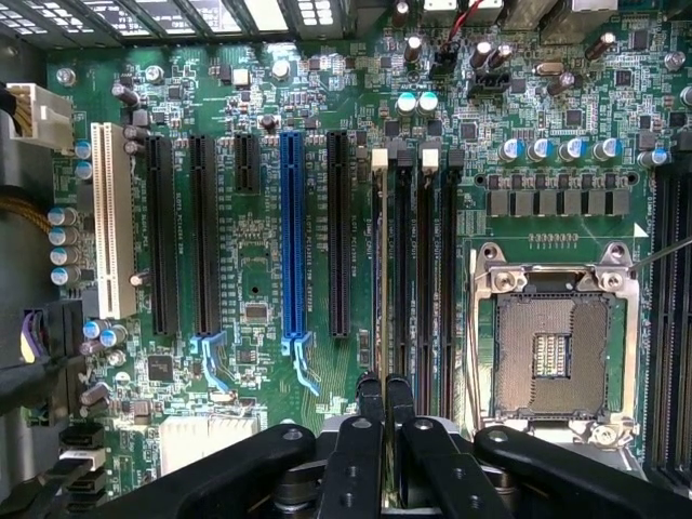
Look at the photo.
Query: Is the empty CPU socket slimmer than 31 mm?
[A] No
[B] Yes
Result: [A] No
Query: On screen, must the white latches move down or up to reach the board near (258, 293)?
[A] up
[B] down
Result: [B] down
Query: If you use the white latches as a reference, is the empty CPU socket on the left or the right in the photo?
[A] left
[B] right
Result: [B] right
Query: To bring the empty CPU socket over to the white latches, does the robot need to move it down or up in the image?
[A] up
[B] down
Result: [A] up
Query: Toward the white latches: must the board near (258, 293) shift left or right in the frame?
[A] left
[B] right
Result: [B] right
